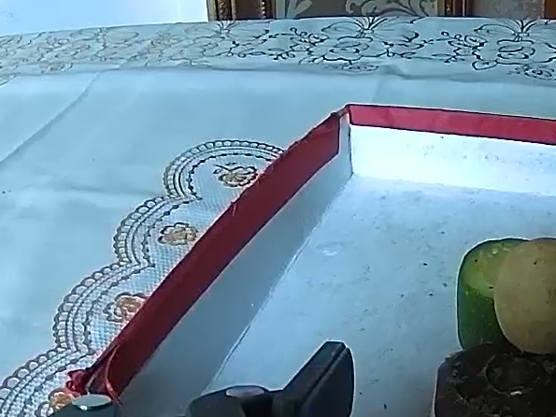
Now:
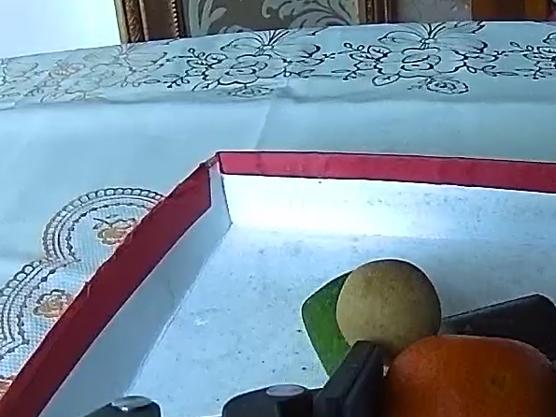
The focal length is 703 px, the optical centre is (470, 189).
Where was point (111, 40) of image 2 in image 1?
[206, 19]
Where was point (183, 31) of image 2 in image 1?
[273, 18]
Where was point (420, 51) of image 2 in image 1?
[515, 43]
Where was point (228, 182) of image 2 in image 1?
[355, 133]
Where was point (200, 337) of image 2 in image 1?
[330, 265]
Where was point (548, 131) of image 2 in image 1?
out of view
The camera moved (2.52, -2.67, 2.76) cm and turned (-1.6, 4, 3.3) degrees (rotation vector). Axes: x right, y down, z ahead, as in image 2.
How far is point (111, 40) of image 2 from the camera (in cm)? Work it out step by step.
In image 1: (206, 19)
Lens distortion: too large to triangulate
Depth by eye: about 72.6 cm
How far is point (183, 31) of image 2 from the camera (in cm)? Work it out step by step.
In image 1: (273, 18)
Lens distortion: too large to triangulate
Depth by eye: about 78.2 cm
